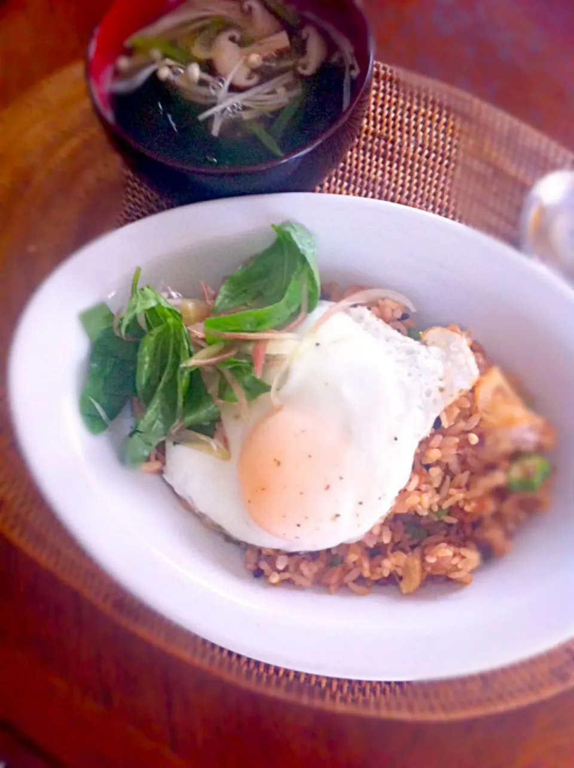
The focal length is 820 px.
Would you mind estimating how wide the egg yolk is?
About 4.4 cm, judging by the image.
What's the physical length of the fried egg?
I make the fried egg about 10.7 cm.
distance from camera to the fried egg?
That's 27.8 cm.
